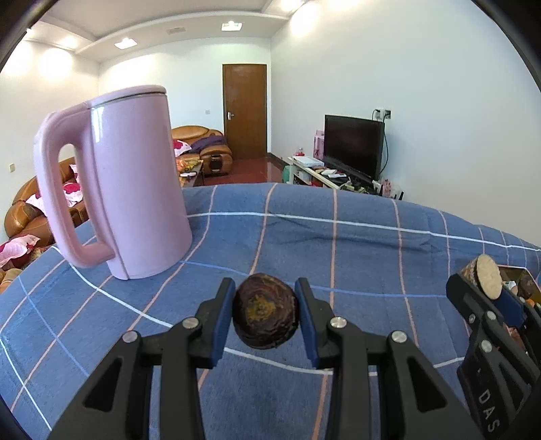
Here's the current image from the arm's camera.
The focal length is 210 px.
Query: Give an estimate of the distance between the blue checked cloth at (355,244) and the dark wrinkled fruit at (265,313). Report lengths in centimetres. Roughly is fine. Reply in plain English.
Result: As the crow flies, the blue checked cloth at (355,244) to the dark wrinkled fruit at (265,313) is 18 cm.
Query: Give an estimate of the distance between the pink kettle at (135,190) and the point at (197,87). Report lengths in centimetres. Roughly is fine. Reply in plain English.
Result: As the crow flies, the pink kettle at (135,190) to the point at (197,87) is 417 cm.
Query: Give an estimate of the distance between the point at (113,195) and the point at (241,181). Report lengths in centimetres. Roughly is fine. Reply in plain English.
Result: As the crow flies, the point at (113,195) to the point at (241,181) is 281 cm.
Query: Give an estimate of the distance between the point at (98,282) and the point at (96,157). Report lengths in centimetres. Roughly is fine. Reply in plain English.
Result: As the crow flies, the point at (98,282) to the point at (96,157) is 16 cm.
Query: Give an estimate of the distance between the point at (191,189) and the point at (239,88). Report lengths in centimetres. Roughly is fine. Reply in plain English.
Result: As the crow flies, the point at (191,189) to the point at (239,88) is 409 cm.
